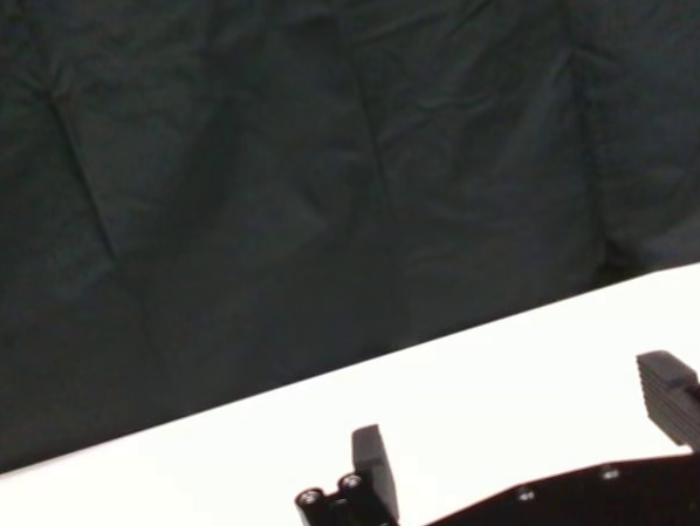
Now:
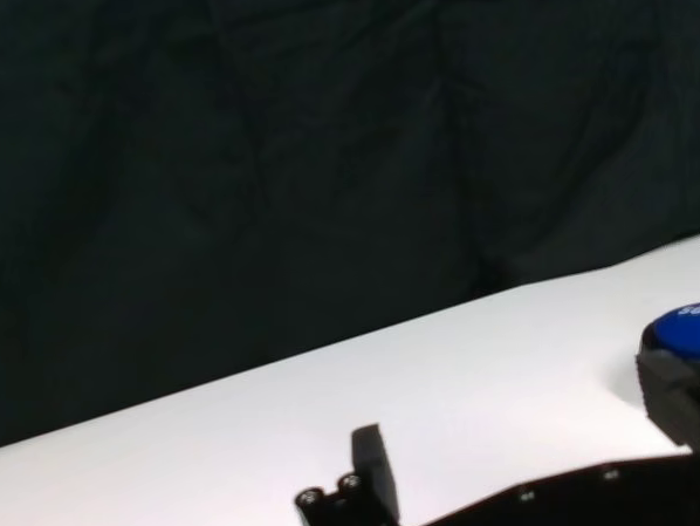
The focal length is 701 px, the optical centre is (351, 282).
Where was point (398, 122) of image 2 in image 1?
[521, 98]
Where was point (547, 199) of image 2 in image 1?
[685, 176]
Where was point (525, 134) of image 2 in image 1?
[661, 105]
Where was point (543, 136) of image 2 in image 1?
[682, 107]
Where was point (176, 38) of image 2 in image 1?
[294, 21]
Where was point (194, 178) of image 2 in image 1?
[312, 165]
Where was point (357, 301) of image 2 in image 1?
[476, 289]
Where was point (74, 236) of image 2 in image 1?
[195, 226]
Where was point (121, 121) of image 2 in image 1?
[239, 109]
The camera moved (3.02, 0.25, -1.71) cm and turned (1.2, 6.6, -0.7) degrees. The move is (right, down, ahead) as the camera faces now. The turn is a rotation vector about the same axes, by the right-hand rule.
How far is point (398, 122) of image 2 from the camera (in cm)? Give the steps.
Same point in image 1: (521, 98)
Lens distortion: small
With the camera's turn undone = (521, 98) rotated by (-1.2, -6.6, 0.7) degrees = (439, 119)
Disparity in x = 439 − 398 = 41 px
Pixels from centre = 439 − 351 = 88 px
Depth = (focal length × move right − pixels from centre × move ahead) ÷ disparity = (701 × 3.02 − 88 × (-1.71)) ÷ 41 = (2117.02 − (-150.48)) ÷ 41 = 2267.5 ÷ 41 = 55.3 cm
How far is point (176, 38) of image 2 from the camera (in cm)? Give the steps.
Same point in image 1: (294, 21)
Lens distortion: small
With the camera's turn undone = (294, 21) rotated by (-1.2, -6.6, 0.7) degrees = (215, 32)
Disparity in x = 215 − 176 = 39 px
Pixels from centre = 215 − 351 = -136 px
Depth = (focal length × move right − pixels from centre × move ahead) ÷ disparity = (701 × 3.02 − (-136) × (-1.71)) ÷ 39 = (2117.02 − 232.56) ÷ 39 = 1884.46 ÷ 39 = 48.3 cm
